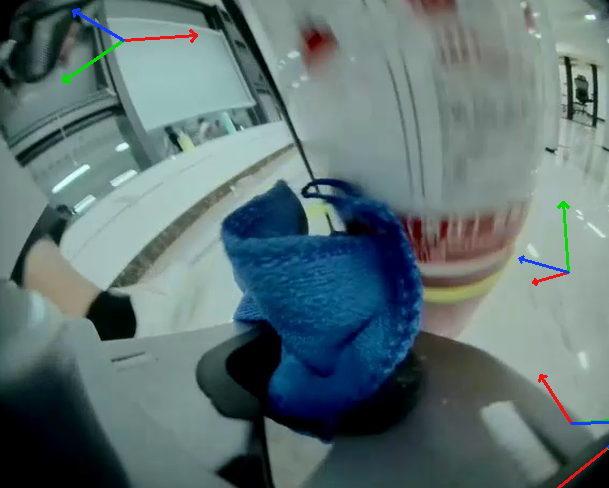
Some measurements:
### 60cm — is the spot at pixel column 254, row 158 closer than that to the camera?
No

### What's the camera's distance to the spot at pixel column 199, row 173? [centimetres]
~87.1cm

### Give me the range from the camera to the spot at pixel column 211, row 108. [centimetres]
~119.3cm

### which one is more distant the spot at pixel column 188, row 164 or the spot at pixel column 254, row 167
The spot at pixel column 254, row 167

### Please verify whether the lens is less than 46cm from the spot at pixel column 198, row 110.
No

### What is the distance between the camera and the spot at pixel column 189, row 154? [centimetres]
~80.6cm

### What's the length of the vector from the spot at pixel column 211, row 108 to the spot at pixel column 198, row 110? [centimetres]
~16.9cm

